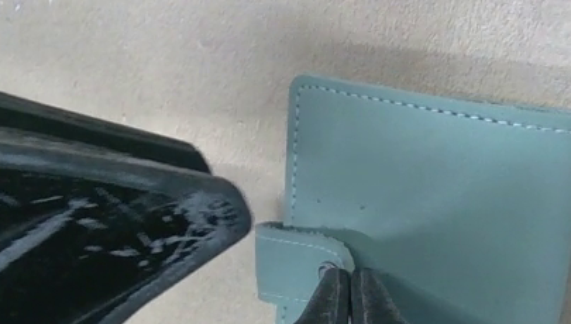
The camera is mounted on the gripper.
> What's the z-distance of the spot at pixel (10, 317) from the camera? Reply in plain English.
Roughly 11.1 cm.
> In this picture, how far from the camera is the spot at pixel (313, 185)? Reply in plain English.
Looks like 15.7 cm.
> From the camera, how far is the spot at pixel (471, 134)? Reply in plain English.
13.4 cm or so.
> Can you tell if the spot at pixel (241, 42) is more than 10 cm away from the camera?
Yep.
